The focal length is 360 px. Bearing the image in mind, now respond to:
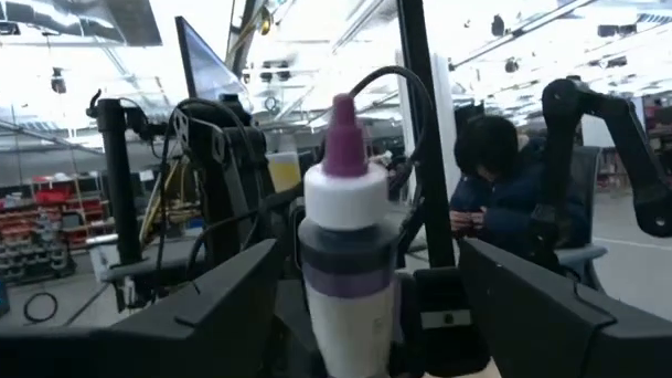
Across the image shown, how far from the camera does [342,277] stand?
4.57 inches

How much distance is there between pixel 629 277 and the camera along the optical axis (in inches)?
99.75

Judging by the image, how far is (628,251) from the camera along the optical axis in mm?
2999

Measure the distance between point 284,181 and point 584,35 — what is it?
17.420 ft

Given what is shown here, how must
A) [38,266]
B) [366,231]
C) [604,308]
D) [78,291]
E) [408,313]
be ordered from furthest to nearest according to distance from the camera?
[38,266], [78,291], [408,313], [366,231], [604,308]

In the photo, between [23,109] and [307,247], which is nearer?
[307,247]

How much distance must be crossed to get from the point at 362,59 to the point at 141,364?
509.7cm

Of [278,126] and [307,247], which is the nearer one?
[307,247]

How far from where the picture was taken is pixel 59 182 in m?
4.53

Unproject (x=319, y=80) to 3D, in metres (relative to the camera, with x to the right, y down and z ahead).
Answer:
(-0.227, -1.494, 4.916)

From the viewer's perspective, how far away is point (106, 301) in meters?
3.59

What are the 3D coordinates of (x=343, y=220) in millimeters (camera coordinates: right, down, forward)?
(2, 10, 112)

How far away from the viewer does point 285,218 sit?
299 millimetres

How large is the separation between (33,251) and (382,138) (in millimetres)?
4547

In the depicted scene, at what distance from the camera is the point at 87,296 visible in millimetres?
3818

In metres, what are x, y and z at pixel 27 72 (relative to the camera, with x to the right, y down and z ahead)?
(-3.669, -1.383, 4.239)

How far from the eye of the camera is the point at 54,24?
3605 millimetres

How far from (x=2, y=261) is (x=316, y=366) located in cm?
570.7

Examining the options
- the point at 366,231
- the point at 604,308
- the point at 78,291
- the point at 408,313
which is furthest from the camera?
the point at 78,291

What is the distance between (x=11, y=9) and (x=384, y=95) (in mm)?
3918

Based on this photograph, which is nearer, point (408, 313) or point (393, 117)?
point (408, 313)

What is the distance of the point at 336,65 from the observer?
4.86 metres

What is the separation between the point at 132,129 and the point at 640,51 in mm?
5857
